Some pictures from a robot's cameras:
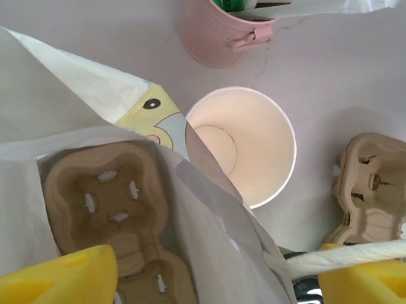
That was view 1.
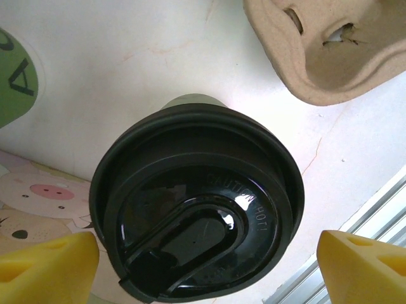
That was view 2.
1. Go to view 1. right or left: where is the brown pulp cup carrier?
right
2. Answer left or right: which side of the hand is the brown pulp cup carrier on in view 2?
right
